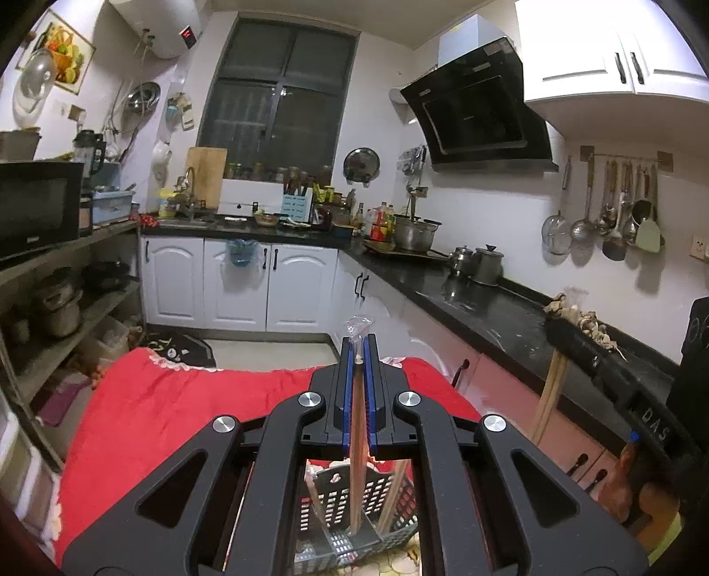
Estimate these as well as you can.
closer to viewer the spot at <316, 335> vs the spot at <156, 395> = spot at <156, 395>
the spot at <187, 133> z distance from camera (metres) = 1.57
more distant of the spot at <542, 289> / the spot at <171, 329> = spot at <171, 329>
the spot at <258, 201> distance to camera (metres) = 1.93
